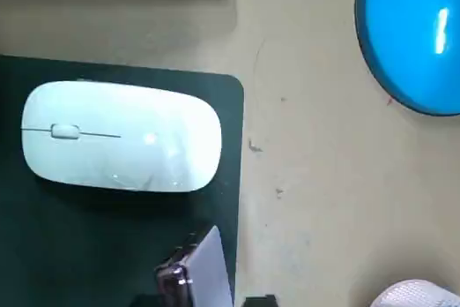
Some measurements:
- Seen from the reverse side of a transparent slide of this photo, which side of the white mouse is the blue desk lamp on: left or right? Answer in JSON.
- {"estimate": "left"}
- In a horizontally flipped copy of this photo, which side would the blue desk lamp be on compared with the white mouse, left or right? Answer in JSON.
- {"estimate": "left"}
